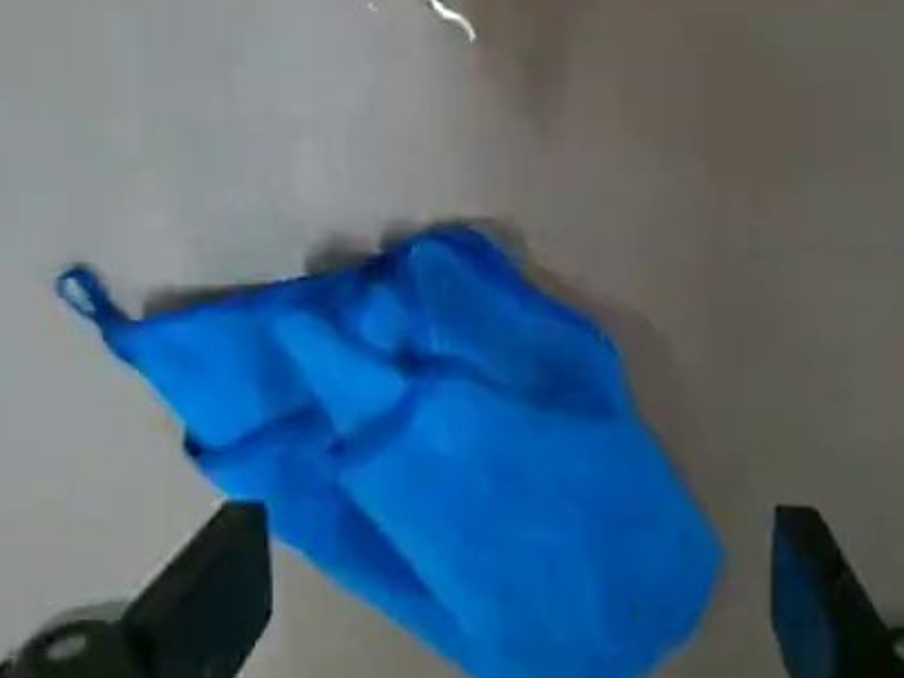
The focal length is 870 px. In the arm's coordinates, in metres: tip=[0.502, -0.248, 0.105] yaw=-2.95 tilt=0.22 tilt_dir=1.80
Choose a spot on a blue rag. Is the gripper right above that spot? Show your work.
Blue rag: at (430, 426)
Spot straight below the gripper: (546, 290)
Gap right in the image ≈ -0.033 m
Gap up in the image ≈ -0.034 m
Image right, in the arm's axes = (cos(yaw), sin(yaw)) = (cos(-2.95), sin(-2.95)) = (-0.982, -0.190)
Image up, in the arm's axes = (-sin(yaw), cos(yaw)) = (0.190, -0.982)
Move = gap right × image right + gap up × image up = -0.033 × (-0.982, -0.190) + (-0.034) × (0.190, -0.982) = (0.026, 0.040) m
Goal = tip + move = (0.502, -0.248) + (0.026, 0.040) = (0.528, -0.208) m
Distance to move = √(0.026² + 0.040²) = 0.048 m
Lined up (within 0.02 m)? 0.048 ≥ 0.02, so no
